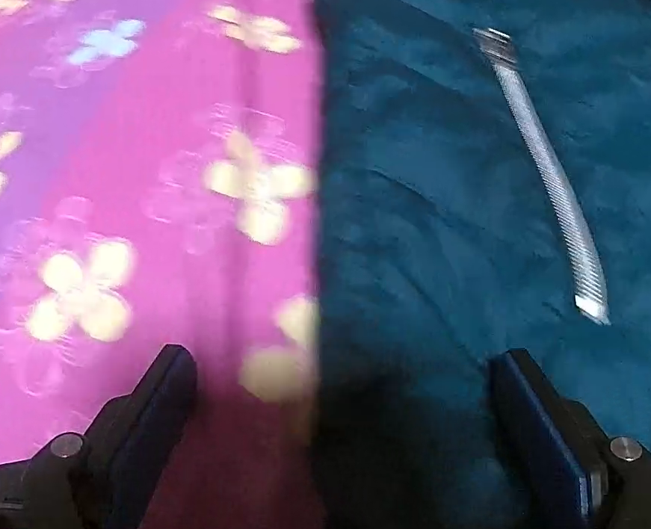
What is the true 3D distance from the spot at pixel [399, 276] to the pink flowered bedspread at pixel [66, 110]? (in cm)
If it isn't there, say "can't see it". Approx. 16.0 cm
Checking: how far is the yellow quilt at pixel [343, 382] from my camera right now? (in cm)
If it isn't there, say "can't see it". can't see it
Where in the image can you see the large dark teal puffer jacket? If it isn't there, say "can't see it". [611, 141]
